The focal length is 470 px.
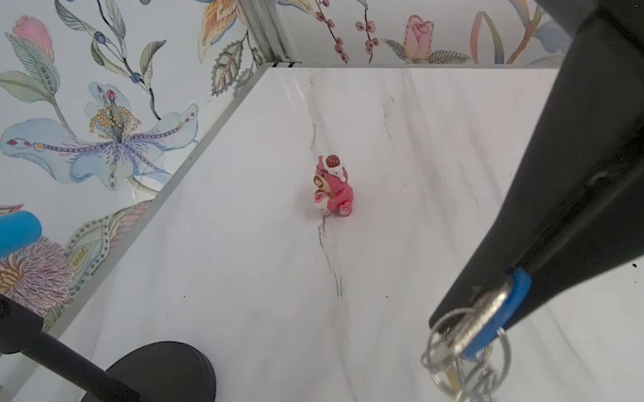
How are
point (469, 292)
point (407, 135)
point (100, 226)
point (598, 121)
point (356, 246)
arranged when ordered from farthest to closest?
point (100, 226) > point (407, 135) > point (356, 246) > point (469, 292) > point (598, 121)

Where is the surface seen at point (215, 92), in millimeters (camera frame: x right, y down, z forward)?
(-147, -152, 783)

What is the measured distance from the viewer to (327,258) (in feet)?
1.606

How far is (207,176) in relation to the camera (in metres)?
0.649

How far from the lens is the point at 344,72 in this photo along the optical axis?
2.361 ft

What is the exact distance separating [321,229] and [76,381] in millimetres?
234

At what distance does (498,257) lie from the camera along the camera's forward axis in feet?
0.333

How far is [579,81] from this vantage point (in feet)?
0.275

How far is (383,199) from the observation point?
0.519 metres

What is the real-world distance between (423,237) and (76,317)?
358 mm

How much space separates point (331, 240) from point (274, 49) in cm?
44.9

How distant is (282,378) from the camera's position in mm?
418

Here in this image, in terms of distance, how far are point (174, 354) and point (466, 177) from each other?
321 millimetres

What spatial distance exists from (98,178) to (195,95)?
17.9 centimetres

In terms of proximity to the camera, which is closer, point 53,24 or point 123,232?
point 53,24

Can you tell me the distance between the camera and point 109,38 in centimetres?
64.2

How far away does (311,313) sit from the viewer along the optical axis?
1.487ft

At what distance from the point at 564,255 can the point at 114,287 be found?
544 millimetres

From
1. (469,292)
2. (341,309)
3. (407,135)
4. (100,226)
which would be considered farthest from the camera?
(100,226)

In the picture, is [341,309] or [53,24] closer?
[341,309]

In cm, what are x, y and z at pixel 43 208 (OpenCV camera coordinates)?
(-27.7, 0.9, 59.2)

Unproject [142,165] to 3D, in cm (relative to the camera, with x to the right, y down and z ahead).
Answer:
(-21.5, -4.2, 68.9)

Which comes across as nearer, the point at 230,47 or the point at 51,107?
the point at 51,107
